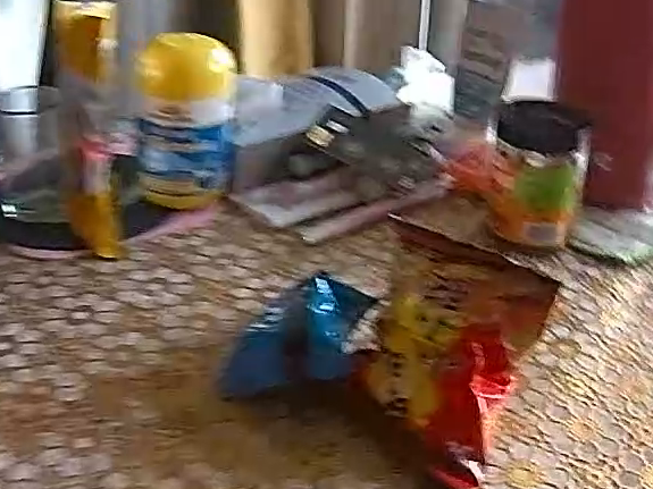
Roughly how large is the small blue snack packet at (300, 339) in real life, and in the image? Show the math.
Physical size ~ 6.4 cm
Edges: (274, 393), (332, 277)
Size in pixels = sqrt((332 - 274)**2 + (393 - 277)**2) = 130 px
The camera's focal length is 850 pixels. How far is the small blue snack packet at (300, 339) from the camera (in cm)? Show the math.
Depth = focal length * physical size / size in pixels = 850 * 6.4 / 130 = 41.8 cm
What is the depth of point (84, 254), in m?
0.517
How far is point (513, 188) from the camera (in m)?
0.495
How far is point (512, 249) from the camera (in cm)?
51.6
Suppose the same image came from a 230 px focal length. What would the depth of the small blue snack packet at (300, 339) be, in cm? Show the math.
Depth = focal length * physical size / size in pixels = 230 * 6.4 / 130 = 11.3 cm
